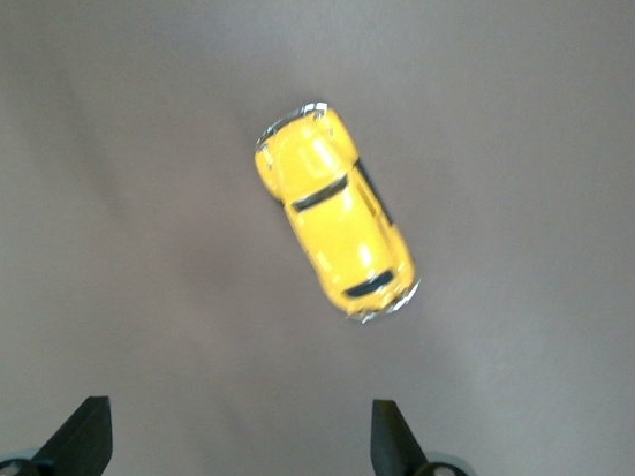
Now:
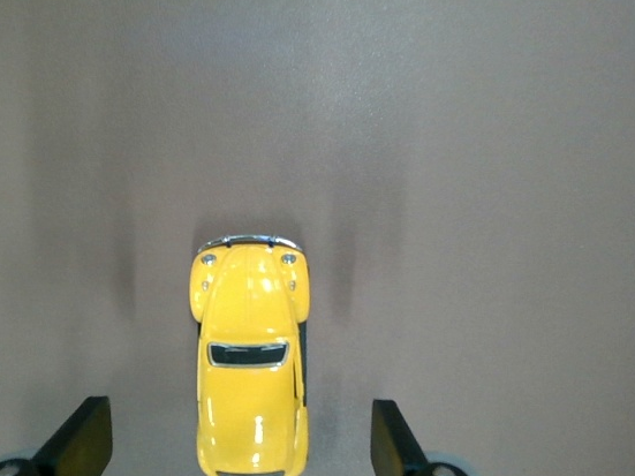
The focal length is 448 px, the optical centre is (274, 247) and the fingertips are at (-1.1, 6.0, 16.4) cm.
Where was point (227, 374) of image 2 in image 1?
[313, 213]
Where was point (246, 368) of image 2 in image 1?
[323, 202]
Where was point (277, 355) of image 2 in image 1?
[342, 184]
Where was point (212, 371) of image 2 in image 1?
[303, 219]
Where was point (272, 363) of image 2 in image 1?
[341, 190]
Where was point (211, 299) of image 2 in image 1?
[278, 174]
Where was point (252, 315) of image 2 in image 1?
[313, 169]
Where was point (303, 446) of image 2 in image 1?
[403, 251]
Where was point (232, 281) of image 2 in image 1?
[287, 155]
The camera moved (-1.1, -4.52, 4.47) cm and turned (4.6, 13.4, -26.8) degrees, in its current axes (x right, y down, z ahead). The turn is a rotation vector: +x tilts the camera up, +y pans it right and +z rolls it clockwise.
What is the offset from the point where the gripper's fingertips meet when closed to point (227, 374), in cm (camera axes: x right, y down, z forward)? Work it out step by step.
Match in image 1: (313, 213)
Lens distortion: small
Without the rotation = (313, 213) rotated by (-4.6, -13.4, 26.8) degrees = (214, 245)
Disparity in y = 245 - 374 = -129 px
Pixels from centre = 245 - 247 = -2 px
Depth = (focal length · move down - pixels from centre · move ahead) / disparity = (448 · (-4.52) - (-2) · 4.47) / (-129) = (-2024.96 - (-8.94)) / (-129) = -2016.02 / (-129) = 15.6 cm
Right of the camera = (x - centre x) · depth / focal length = (227 - 274) · 15.6 / 448 = -1.6 cm
Down from the camera = (y - centre y) · depth / focal length = (374 - 247) · 15.6 / 448 = 4.4 cm
Offset = (right, down, depth) - fingertips = (-1.6, 4.4, 15.6) - (-1.1, 6.0, 16.4) = (-0.5, -1.6, -0.8) cm
Would the fingertips close on that exact spot? maybe
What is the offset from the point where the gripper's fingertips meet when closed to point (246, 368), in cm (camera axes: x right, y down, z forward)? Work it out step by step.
Match in image 1: (323, 202)
Lens distortion: small
Without the rotation = (323, 202) rotated by (-4.6, -13.4, 26.8) degrees = (228, 240)
Disparity in y = 240 - 368 = -128 px
Pixels from centre = 240 - 247 = -7 px
Depth = (focal length · move down - pixels from centre · move ahead) / disparity = (448 · (-4.52) - (-7) · 4.47) / (-128) = (-2024.96 - (-31.29)) / (-128) = -1993.67 / (-128) = 15.6 cm
Right of the camera = (x - centre x) · depth / focal length = (246 - 274) · 15.6 / 448 = -1.0 cm
Down from the camera = (y - centre y) · depth / focal length = (368 - 247) · 15.6 / 448 = 4.2 cm
Offset = (right, down, depth) - fingertips = (-1.0, 4.2, 15.6) - (-1.1, 6.0, 16.4) = (0.1, -1.8, -0.8) cm
Would the fingertips close on that exact spot? no
